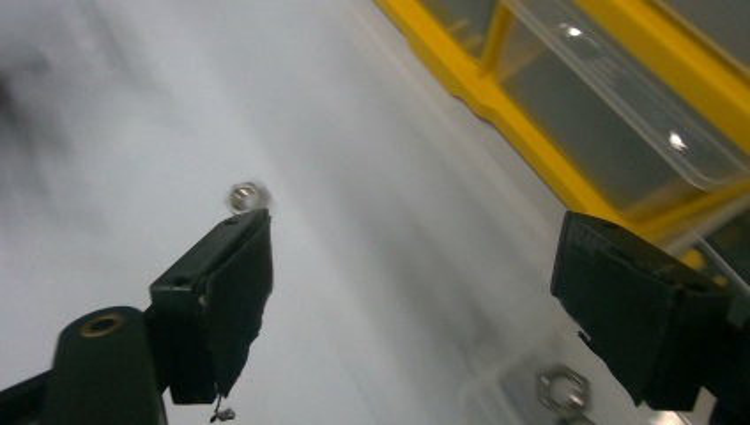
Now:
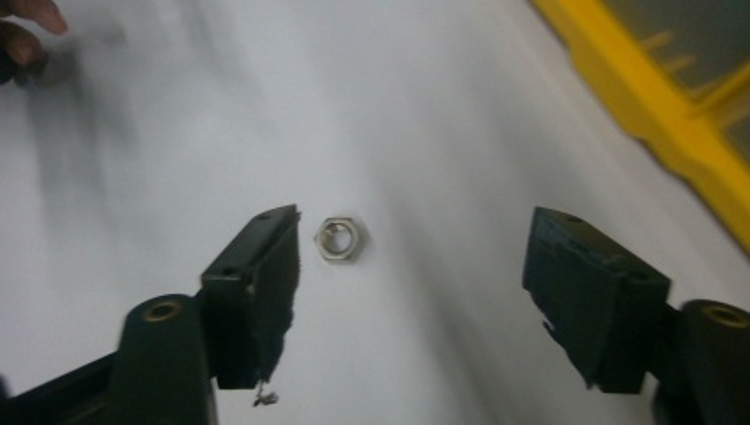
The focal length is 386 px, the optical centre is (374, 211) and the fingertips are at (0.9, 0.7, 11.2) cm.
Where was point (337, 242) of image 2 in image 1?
[245, 203]
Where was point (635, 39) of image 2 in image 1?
[445, 27]
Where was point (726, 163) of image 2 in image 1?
[505, 106]
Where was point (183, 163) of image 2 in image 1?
[114, 162]
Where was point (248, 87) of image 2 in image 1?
[164, 96]
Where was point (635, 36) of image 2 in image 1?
[444, 24]
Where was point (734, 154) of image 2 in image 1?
[512, 101]
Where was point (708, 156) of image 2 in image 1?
[495, 103]
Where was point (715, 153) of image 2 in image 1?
[498, 100]
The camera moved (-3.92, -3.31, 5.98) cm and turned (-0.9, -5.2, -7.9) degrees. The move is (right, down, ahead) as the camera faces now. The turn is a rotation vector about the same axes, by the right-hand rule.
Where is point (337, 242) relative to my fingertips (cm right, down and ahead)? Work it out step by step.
Match in image 1: (245, 203)
Lens distortion: small
Corrected for the turn = (245, 203) rotated by (0.9, 5.2, 7.9) degrees = (285, 182)
Shift in y = 182 - 242 = -60 px
Pixels from centre = 182 - 211 = -29 px
Depth = (focal length * move down - pixels from centre * move ahead) / shift = (386 * (-3.31) - (-29) * 5.98) / (-60) = (-1277.66 - (-173.42)) / (-60) = -1104.24 / (-60) = 18.4 cm
Right of the camera = (x - centre x) * depth / focal length = (337 - 374) * 18.4 / 386 = -1.8 cm
Down from the camera = (y - centre y) * depth / focal length = (242 - 211) * 18.4 / 386 = 1.5 cm
Offset = (right, down, depth) - fingertips = (-1.8, 1.5, 18.4) - (0.9, 0.7, 11.2) = (-2.7, 0.8, 7.2) cm
Between the fingers? no
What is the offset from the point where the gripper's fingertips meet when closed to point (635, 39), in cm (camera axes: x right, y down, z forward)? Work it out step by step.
Match in image 1: (445, 27)
Lens distortion: small
Corrected for the turn = (445, 27) rotated by (0.9, 5.2, 7.9) degrees = (509, 29)
Shift in x = 509 - 635 = -126 px
Pixels from centre = 509 - 374 = 135 px
Depth = (focal length * move right - pixels from centre * move ahead) / shift = (386 * (-3.92) - 135 * 5.98) / (-126) = (-1513.12 - 807.3) / (-126) = -2320.42 / (-126) = 18.4 cm
Right of the camera ~ 12.6 cm
Down from the camera ~ -8.3 cm
Offset = (right, down, depth) - fingertips = (12.6, -8.3, 18.4) - (0.9, 0.7, 11.2) = (11.7, -9.0, 7.2) cm
Between the fingers? no
